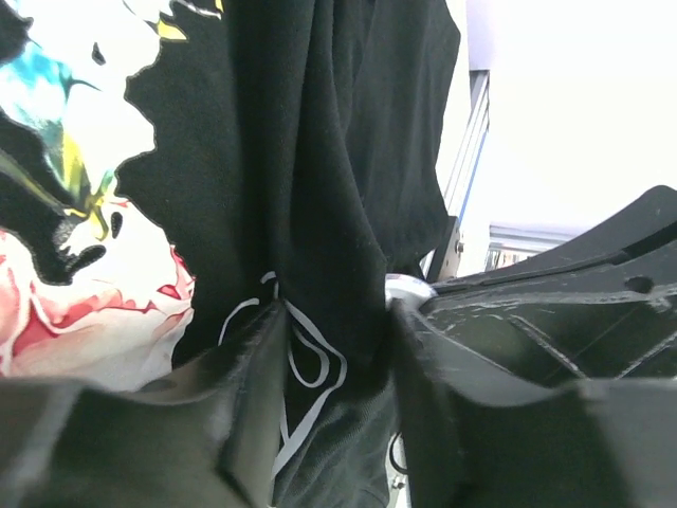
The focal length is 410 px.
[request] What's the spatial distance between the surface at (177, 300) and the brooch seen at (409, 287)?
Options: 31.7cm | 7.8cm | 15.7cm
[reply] 7.8cm
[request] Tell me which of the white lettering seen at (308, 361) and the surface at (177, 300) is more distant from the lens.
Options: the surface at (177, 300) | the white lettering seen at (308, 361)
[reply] the white lettering seen at (308, 361)
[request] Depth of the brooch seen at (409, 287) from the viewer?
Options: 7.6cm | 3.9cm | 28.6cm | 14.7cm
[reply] 14.7cm
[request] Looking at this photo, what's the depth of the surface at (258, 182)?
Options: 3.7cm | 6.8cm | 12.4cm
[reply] 12.4cm
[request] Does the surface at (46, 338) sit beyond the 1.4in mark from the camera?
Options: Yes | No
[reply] Yes
